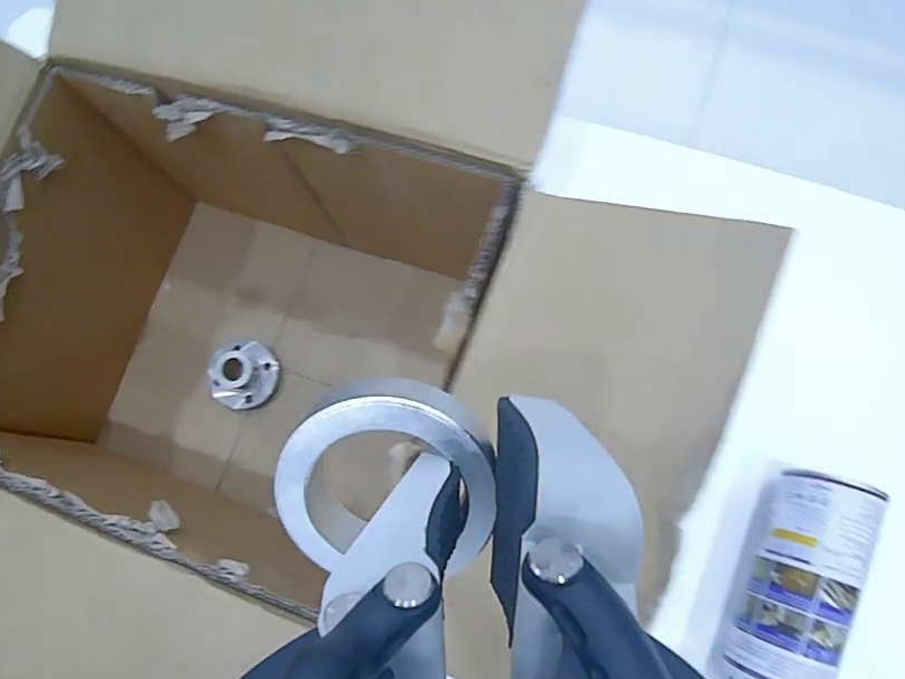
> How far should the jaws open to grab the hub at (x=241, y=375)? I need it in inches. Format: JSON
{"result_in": 2.2}
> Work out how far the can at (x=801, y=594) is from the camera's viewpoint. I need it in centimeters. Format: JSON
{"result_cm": 33.3}
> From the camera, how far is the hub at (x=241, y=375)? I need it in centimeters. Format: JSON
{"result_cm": 42.1}
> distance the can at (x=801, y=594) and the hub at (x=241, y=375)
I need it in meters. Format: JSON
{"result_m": 0.419}
